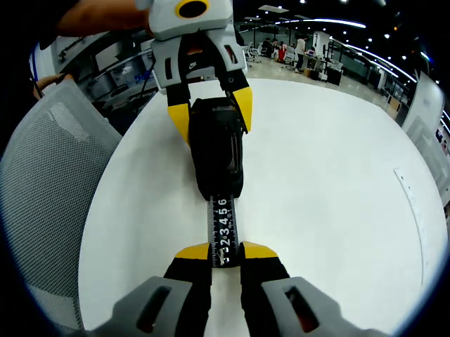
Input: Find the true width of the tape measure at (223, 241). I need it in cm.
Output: 2.3 cm
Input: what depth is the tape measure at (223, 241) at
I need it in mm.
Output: 116 mm
